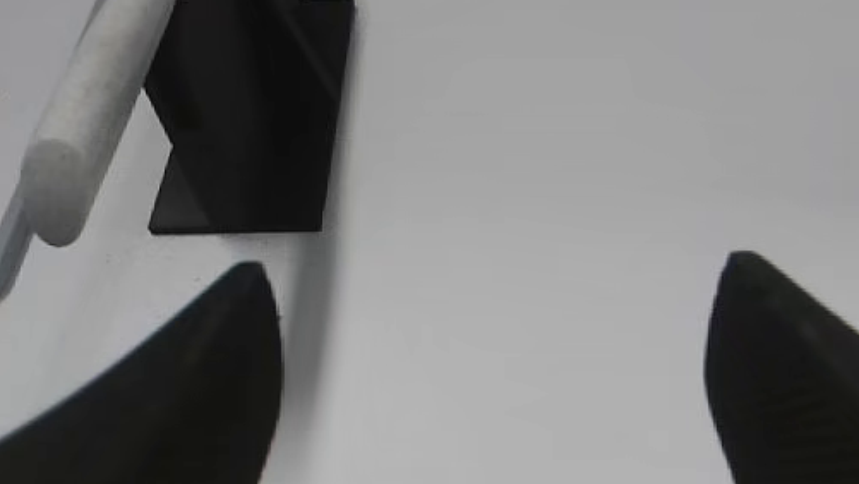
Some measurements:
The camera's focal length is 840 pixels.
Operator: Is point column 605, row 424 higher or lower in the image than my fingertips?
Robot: lower
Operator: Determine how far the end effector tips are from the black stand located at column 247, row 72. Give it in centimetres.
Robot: 28.2 centimetres
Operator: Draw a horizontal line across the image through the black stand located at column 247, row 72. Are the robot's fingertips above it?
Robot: no
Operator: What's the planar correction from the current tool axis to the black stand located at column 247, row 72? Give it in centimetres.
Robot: 10.6 centimetres to the left, 4.9 centimetres down
